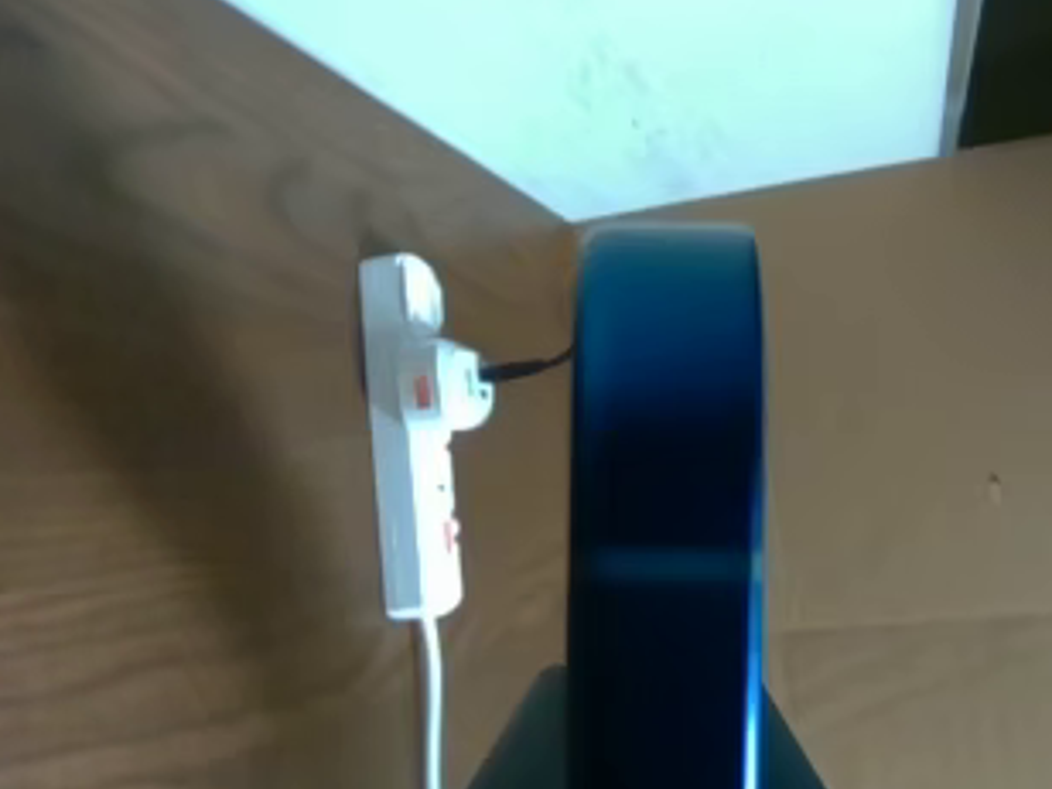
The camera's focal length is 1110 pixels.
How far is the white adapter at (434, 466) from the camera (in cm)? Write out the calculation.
Real size ≈ 20.6 cm
Endpoints: (421, 259), (444, 614)
Apparent size = √((444 - 421)² + (614 - 259)²) = 356 px
Depth = focal length · real size / apparent size = 1110 · 20.6 / 356 = 64.2 cm
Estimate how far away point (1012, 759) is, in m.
0.92
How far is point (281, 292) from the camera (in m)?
0.55
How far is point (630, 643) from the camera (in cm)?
6.6
